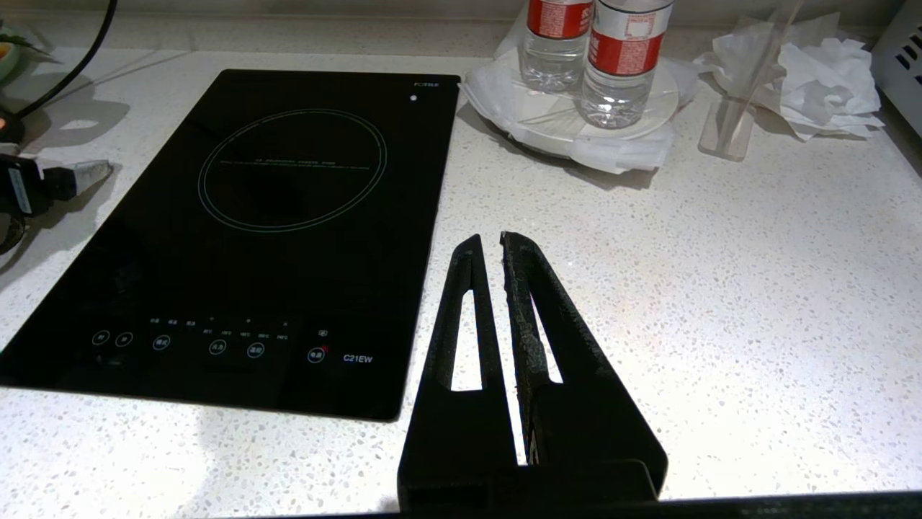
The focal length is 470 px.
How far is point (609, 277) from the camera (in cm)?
38.7
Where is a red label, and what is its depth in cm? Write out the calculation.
Pixel: (625, 58)
Edge pixels: (588, 51), (658, 56)
Size in the image = sqrt((658 - 588)**2 + (56 - 51)**2) = 70 px
True size ~ 5.9 cm
Distance from the camera = focal length * true size / size in the image = 470 * 5.9 / 70 = 39.6 cm
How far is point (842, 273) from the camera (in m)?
0.387
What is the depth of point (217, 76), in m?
0.587
